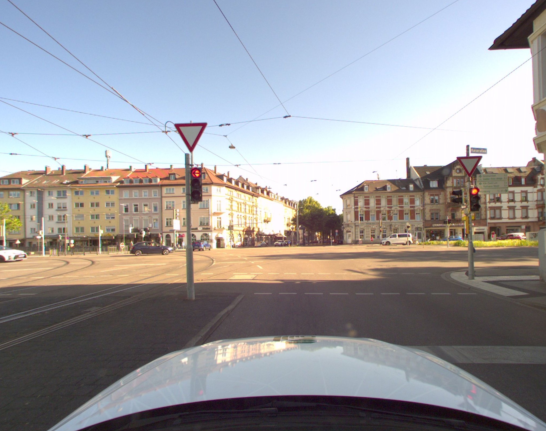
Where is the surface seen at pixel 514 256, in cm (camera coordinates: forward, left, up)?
(1589, -1592, -265)

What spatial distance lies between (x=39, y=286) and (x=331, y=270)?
35.0ft

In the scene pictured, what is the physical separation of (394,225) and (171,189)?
50182 mm

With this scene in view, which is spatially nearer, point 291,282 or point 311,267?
point 291,282

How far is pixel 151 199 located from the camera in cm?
6093

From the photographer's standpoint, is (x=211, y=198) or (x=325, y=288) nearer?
(x=325, y=288)

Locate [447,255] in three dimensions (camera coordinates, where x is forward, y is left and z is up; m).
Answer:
(17.87, -12.67, -2.84)

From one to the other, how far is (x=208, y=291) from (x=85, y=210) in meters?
67.8

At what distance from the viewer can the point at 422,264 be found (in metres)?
12.9

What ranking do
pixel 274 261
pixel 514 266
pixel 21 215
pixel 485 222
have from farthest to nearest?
1. pixel 21 215
2. pixel 485 222
3. pixel 274 261
4. pixel 514 266

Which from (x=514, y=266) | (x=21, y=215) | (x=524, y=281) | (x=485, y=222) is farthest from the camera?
(x=21, y=215)

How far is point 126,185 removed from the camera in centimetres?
6123

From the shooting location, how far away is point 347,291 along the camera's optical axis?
7108mm

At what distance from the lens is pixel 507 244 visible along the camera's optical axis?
85.8ft

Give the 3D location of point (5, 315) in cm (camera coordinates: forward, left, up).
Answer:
(545, 531, -199)

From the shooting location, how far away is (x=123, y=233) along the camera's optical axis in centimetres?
6067

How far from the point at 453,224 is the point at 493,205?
10.8m

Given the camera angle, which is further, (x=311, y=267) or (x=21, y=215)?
(x=21, y=215)

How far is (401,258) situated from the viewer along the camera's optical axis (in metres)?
16.5

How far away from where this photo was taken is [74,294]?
7.40 meters

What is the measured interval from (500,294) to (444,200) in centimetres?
5845

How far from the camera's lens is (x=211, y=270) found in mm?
12178

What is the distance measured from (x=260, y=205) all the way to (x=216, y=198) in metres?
21.3
